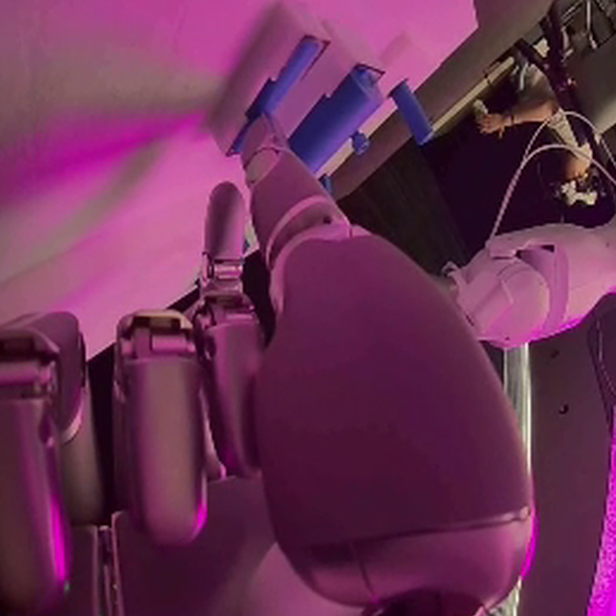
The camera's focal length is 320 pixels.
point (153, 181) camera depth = 12 centimeters
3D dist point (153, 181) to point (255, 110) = 5 centimeters
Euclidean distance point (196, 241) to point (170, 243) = 4 centimeters
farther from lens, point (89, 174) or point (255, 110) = Point (255, 110)
